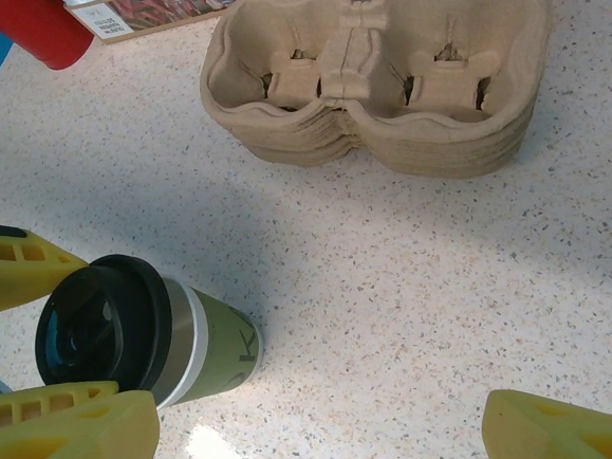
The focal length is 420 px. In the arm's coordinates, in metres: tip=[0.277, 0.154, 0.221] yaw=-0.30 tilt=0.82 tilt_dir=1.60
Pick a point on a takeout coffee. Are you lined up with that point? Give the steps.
Takeout coffee: at (205, 350)
Where the gripper would land if it went straight down: (421, 393)
Offset right in the image ≈ -0.108 m
Offset up in the image ≈ 0.025 m
Image right, in the arm's axes = (cos(yaw), sin(yaw)) = (cos(-0.30), sin(-0.30)) = (0.955, -0.296)
Image up, in the arm's axes = (-sin(yaw), cos(yaw)) = (0.296, 0.955)
Move = offset right * image right + offset up * image up = -0.108 * (0.955, -0.296) + 0.025 * (0.296, 0.955) = (-0.096, 0.056) m
Goal = tip + move = (0.277, 0.154) + (-0.096, 0.056) = (0.181, 0.210) m
Distance to move = sqrt((-0.096)^2 + 0.056^2) = 0.111 m
Lined up (within 0.02 m)? 0.111 >= 0.02, so no
